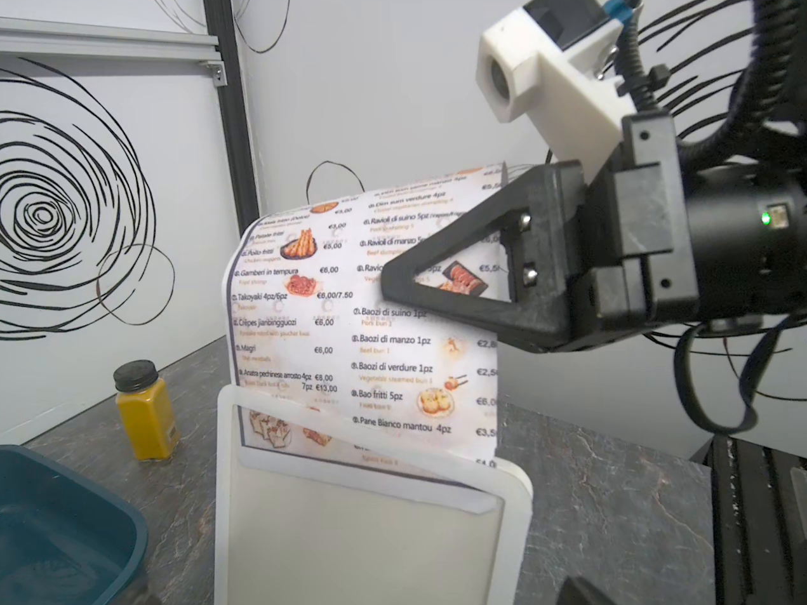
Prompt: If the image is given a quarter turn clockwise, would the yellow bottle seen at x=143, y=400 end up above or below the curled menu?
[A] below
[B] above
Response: B

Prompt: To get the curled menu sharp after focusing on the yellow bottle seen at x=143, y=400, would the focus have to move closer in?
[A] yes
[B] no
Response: A

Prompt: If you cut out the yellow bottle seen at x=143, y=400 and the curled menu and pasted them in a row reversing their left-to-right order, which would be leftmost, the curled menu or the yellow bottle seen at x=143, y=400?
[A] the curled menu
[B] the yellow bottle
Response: A

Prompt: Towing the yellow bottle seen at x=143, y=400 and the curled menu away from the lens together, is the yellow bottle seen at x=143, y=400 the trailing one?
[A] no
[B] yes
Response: A

